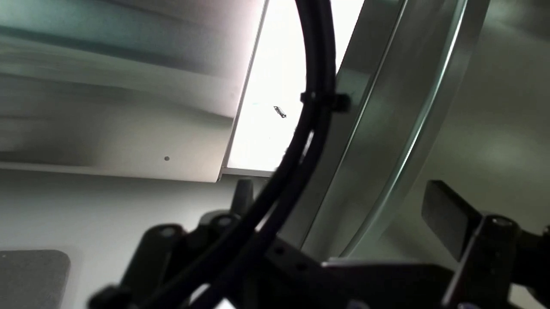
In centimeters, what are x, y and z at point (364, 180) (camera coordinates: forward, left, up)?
(40.1, -11.1, -3.1)

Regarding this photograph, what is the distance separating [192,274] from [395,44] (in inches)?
12.82

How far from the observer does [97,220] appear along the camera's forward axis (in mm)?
817

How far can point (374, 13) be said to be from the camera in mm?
363

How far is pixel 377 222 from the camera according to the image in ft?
1.29

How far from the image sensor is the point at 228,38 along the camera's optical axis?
712 millimetres

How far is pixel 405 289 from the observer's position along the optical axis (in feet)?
0.28

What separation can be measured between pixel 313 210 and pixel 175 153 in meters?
0.51

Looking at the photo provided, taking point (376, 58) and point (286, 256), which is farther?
point (376, 58)

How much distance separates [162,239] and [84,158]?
81.1 centimetres

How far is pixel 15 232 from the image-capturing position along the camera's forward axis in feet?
2.43

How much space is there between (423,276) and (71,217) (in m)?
0.92

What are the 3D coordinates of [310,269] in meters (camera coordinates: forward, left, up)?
(0.084, -0.009, -0.030)

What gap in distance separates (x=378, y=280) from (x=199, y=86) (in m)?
0.73

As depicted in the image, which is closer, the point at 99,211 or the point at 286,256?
the point at 286,256

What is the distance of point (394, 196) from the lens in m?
0.37

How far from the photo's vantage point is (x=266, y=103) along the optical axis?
0.89 meters

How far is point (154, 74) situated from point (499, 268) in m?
0.75

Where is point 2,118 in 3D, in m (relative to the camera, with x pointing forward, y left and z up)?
(0.695, 0.605, 0.083)

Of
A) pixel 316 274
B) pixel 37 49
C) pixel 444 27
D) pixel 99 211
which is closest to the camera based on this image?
pixel 316 274

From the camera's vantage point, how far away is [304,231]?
452 mm

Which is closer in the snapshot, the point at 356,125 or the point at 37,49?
the point at 356,125

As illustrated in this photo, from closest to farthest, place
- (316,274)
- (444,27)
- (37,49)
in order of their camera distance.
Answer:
(316,274) → (444,27) → (37,49)
